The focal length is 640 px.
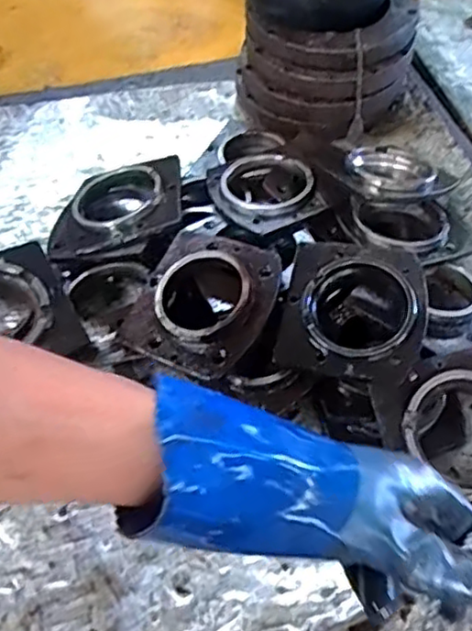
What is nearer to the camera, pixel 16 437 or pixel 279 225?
pixel 16 437

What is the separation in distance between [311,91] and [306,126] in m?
0.070

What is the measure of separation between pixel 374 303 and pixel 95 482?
0.440 meters

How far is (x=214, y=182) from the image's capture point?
802 millimetres

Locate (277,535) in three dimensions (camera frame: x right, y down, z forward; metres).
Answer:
(0.022, 0.113, 0.345)

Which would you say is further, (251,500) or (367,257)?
(367,257)

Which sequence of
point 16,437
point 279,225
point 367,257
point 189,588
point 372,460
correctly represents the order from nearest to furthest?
point 16,437 < point 372,460 < point 189,588 < point 367,257 < point 279,225

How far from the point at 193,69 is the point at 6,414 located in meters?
0.818

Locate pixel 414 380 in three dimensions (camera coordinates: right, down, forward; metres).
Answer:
(0.177, 0.063, 0.629)

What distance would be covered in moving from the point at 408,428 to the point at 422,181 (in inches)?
11.89

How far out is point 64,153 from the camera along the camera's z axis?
0.887 metres

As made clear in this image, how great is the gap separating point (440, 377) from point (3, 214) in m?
0.572

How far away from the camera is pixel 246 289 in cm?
65.5

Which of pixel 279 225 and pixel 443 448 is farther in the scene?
pixel 279 225

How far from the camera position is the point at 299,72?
0.843m

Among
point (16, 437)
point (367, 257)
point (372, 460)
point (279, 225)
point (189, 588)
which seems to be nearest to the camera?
point (16, 437)

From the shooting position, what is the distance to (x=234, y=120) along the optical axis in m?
0.937

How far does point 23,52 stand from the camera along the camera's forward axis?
1035 millimetres

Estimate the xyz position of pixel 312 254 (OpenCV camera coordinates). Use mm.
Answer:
(85, -68, 699)

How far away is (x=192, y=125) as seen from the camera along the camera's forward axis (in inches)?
36.87

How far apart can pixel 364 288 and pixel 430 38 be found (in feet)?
1.833

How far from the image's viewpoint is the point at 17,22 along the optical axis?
1.075m

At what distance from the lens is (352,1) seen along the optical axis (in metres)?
0.797
